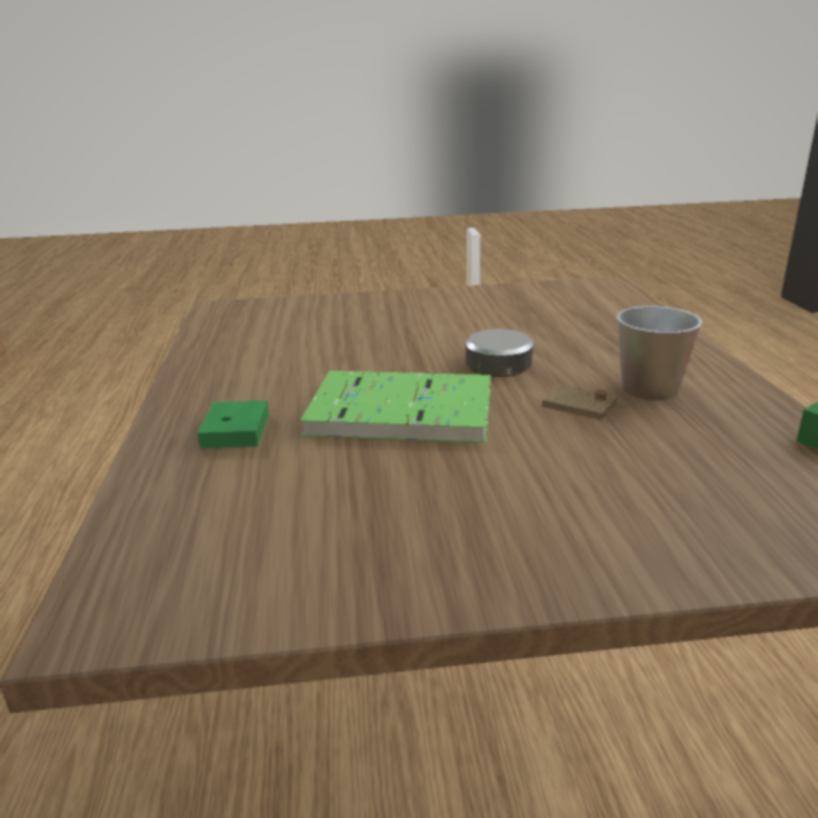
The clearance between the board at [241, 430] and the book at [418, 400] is 4.3 cm.
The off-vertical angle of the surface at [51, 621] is 90°.
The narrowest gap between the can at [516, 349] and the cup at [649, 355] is 10.7 cm.
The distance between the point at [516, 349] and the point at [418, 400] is 16.1 cm.
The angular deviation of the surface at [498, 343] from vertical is 89°.
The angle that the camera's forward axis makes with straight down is 64°.
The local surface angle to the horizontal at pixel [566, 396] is 1°.
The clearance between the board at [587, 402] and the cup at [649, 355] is 2.7 cm.
